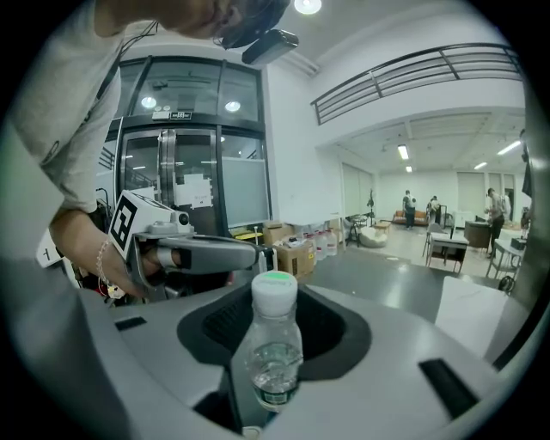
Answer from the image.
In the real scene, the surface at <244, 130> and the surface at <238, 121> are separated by 0.2 m, point to point.
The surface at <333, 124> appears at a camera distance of 2.3 m.
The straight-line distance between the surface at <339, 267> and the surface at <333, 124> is 2.9 m.
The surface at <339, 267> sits 1.9 m from the camera.
